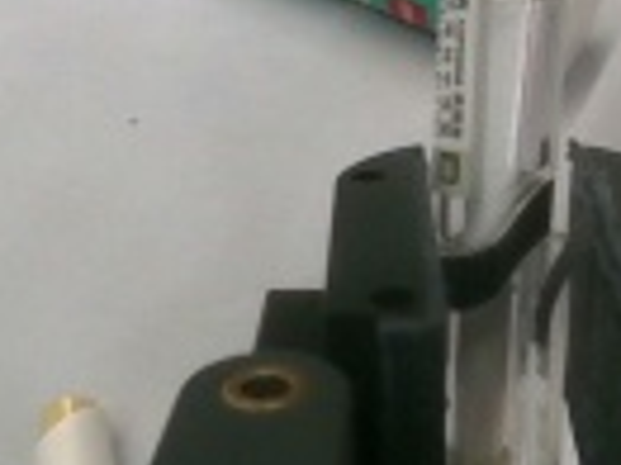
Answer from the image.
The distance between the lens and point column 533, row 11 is 91 mm.
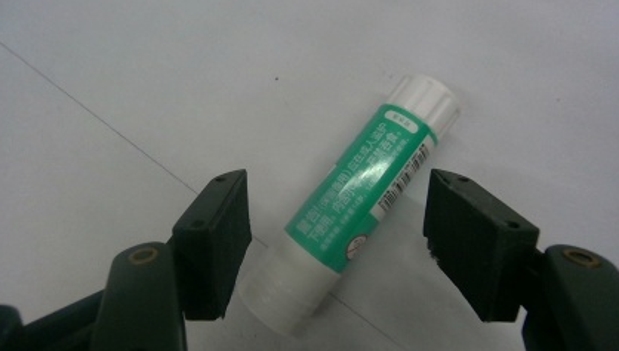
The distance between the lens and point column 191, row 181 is 137 mm.
